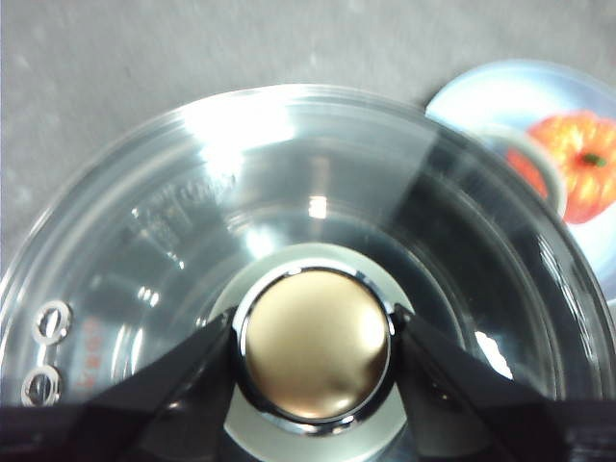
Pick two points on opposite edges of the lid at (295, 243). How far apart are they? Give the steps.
Physical span ≈ 22.4 cm
Opposite edges: (25, 247), (571, 240)
Span in the image = sqrt((571 - 25)^2 + (247 - 240)^2) = 546 px
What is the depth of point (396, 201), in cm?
22.7
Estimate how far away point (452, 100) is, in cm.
36.5
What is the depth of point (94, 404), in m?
0.073
